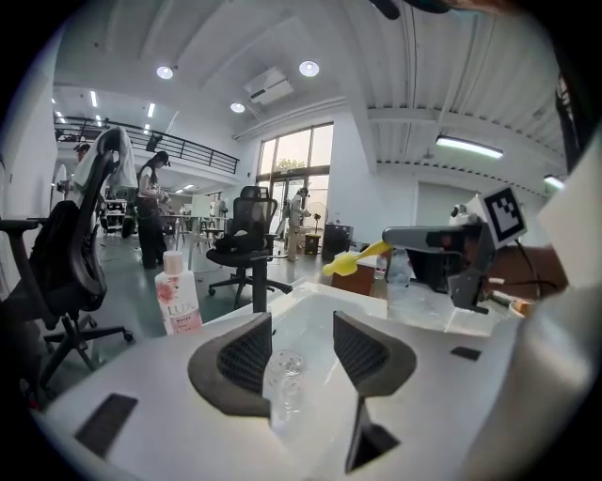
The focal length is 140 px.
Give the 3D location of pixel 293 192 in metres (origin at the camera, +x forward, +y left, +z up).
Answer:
(4.615, 0.310, 1.657)

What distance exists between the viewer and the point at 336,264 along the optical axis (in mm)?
215

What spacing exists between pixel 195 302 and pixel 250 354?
0.198 m

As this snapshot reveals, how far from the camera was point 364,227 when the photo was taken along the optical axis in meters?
3.379

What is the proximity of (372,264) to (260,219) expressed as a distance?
4.027 ft

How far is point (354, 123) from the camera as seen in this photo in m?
3.231

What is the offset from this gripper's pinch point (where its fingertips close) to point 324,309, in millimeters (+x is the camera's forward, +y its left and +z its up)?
(423, -80, -223)

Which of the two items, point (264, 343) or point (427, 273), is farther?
point (427, 273)

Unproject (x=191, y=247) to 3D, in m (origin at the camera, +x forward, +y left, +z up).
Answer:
(1.567, 1.459, -0.085)

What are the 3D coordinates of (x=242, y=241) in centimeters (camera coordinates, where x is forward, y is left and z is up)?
(125.9, 56.8, -0.8)

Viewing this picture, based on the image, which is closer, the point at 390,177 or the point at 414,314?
the point at 414,314

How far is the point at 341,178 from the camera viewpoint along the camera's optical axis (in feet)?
11.633

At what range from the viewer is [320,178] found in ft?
13.555

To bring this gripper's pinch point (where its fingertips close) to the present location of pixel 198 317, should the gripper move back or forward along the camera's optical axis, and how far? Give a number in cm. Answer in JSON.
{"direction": "forward", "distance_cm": 9.2}

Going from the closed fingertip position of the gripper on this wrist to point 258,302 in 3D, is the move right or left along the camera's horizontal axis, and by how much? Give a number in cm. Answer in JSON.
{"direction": "left", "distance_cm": 12.9}

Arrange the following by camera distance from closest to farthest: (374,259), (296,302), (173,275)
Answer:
(173,275) → (296,302) → (374,259)

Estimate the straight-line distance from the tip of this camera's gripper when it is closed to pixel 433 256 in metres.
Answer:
0.185

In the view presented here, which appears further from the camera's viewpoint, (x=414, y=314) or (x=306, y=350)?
(x=414, y=314)

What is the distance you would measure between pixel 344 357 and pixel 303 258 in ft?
10.703

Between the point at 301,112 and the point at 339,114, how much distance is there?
112.9 centimetres

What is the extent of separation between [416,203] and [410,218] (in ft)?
1.301

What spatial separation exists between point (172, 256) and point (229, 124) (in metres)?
6.923

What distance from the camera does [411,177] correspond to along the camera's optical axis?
9.210 ft

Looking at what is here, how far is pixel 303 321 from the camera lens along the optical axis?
482mm

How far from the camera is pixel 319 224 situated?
13.098ft

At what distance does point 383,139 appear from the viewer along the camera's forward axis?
2161 mm

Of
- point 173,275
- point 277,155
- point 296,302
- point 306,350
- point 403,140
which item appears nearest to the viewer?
point 173,275
